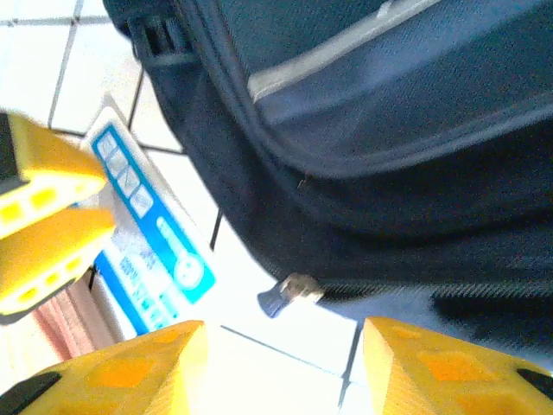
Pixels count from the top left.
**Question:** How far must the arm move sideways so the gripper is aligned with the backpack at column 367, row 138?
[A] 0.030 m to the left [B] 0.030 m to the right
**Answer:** B

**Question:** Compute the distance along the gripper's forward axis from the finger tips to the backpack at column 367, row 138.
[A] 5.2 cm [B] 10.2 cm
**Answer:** A

